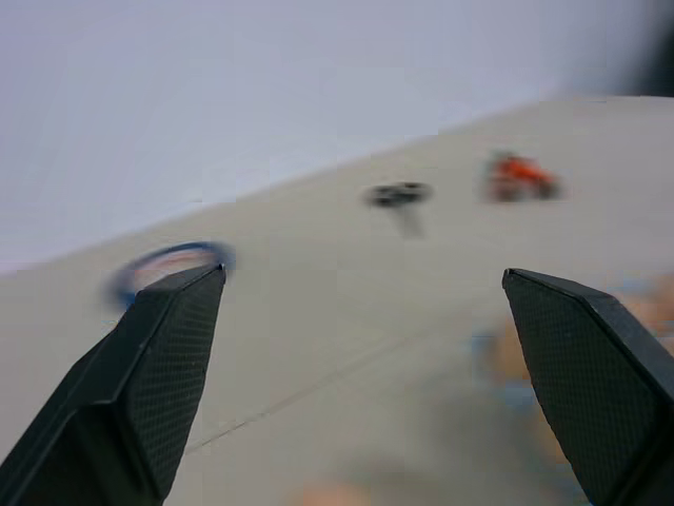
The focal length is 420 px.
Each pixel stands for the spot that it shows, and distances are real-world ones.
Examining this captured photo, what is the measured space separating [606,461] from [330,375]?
8.43 inches

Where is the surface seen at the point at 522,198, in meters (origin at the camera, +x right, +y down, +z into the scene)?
(0.202, -0.060, 0.442)

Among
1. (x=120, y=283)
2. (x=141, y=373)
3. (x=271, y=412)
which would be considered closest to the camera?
(x=141, y=373)

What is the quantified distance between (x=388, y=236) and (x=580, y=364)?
0.35m

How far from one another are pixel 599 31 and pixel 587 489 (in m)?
1.01

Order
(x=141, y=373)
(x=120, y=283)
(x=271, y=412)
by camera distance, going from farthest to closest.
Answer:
(x=120, y=283)
(x=271, y=412)
(x=141, y=373)

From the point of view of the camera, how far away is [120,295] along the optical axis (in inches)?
15.53

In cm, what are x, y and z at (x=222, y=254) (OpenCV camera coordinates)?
(-12.3, 0.0, 45.1)

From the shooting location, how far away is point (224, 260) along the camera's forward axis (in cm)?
43.8

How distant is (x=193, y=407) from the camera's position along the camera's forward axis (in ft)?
0.27

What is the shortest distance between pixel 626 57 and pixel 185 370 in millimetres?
1091

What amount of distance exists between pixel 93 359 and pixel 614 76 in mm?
1081

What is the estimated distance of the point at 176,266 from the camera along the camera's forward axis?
0.43m

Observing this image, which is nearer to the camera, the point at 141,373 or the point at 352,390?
the point at 141,373

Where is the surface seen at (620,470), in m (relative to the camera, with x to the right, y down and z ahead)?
(0.044, 0.033, 0.062)

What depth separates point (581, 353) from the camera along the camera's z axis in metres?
0.07

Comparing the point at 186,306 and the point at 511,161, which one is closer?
the point at 186,306

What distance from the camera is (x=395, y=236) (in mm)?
419

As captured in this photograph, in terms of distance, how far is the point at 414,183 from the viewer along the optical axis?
21.15 inches

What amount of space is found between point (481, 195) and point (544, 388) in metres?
0.41

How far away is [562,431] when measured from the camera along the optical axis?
7.6 centimetres

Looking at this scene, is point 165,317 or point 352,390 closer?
point 165,317

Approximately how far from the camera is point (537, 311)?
87mm
